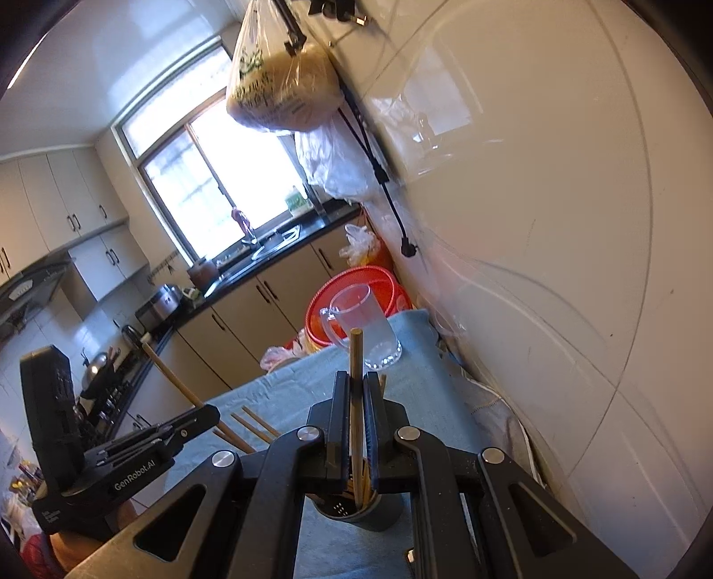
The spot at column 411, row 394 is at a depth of 43.4 centimeters.
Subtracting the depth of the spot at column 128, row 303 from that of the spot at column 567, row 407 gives -151.4 centimeters.
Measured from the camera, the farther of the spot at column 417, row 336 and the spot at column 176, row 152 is the spot at column 176, row 152.
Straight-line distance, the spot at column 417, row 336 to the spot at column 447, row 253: 18.1 centimeters.
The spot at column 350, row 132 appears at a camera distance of 51.7 centimeters.
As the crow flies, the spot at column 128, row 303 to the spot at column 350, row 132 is 226.6 centimeters.
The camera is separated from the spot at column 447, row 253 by 46.4 centimeters.
